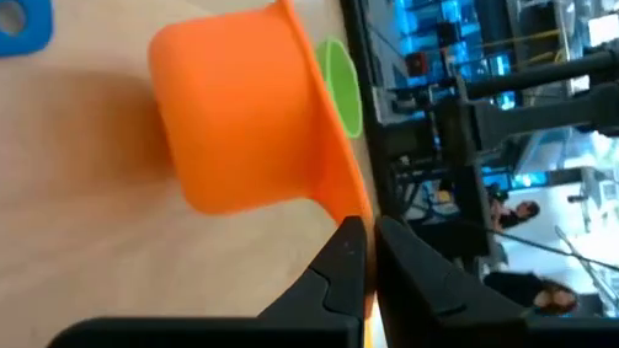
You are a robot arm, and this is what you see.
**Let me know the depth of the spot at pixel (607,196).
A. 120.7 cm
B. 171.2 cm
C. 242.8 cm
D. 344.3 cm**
D. 344.3 cm

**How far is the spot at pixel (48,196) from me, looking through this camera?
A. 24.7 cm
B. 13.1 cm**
B. 13.1 cm

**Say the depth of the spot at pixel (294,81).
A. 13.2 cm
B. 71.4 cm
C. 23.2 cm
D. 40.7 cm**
A. 13.2 cm

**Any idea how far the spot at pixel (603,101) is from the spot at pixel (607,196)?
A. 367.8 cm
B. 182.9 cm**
A. 367.8 cm

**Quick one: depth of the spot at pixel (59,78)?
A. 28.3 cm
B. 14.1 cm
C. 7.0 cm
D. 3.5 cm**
B. 14.1 cm

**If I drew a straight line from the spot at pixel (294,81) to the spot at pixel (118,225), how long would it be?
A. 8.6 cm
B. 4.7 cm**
A. 8.6 cm

